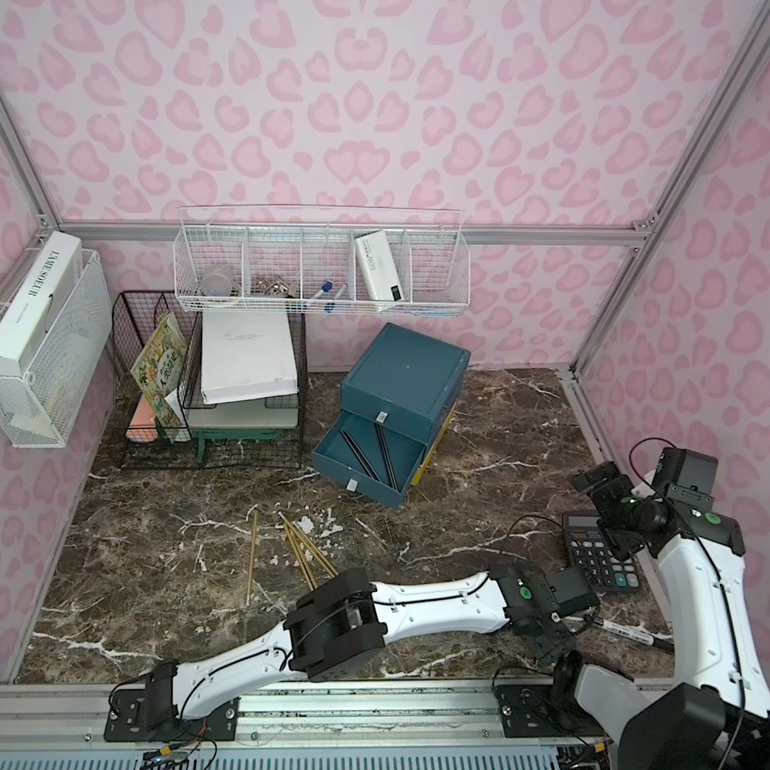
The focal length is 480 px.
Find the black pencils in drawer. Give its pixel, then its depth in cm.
(364, 464), 95.1 cm
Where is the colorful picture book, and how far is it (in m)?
(157, 371), 1.000 m
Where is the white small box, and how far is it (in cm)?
(374, 248), 92.6 cm
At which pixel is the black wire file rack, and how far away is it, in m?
(192, 388), 0.949 m
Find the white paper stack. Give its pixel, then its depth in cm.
(248, 358), 90.7 cm
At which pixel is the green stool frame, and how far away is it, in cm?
(201, 435), 97.7 cm
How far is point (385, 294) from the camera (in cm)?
94.4
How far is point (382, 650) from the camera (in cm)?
52.0
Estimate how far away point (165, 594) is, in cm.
87.7
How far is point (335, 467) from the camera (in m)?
0.88
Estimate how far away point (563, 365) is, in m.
1.27
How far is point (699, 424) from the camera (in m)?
0.90
